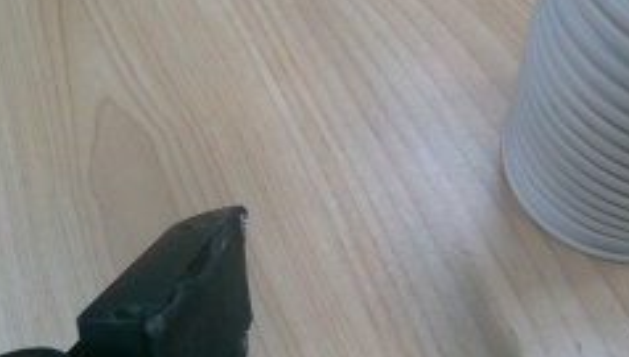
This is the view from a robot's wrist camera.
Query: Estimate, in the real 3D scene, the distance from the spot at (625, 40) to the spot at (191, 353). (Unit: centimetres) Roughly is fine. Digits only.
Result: 8
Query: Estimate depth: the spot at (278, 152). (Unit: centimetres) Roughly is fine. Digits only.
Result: 19
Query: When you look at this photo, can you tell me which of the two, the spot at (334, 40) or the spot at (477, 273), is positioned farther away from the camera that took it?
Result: spot at (334, 40)
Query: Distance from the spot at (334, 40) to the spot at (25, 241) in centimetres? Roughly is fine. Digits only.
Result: 12
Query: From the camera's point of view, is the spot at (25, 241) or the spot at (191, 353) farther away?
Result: spot at (25, 241)
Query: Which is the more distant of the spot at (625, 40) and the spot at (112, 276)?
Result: spot at (112, 276)
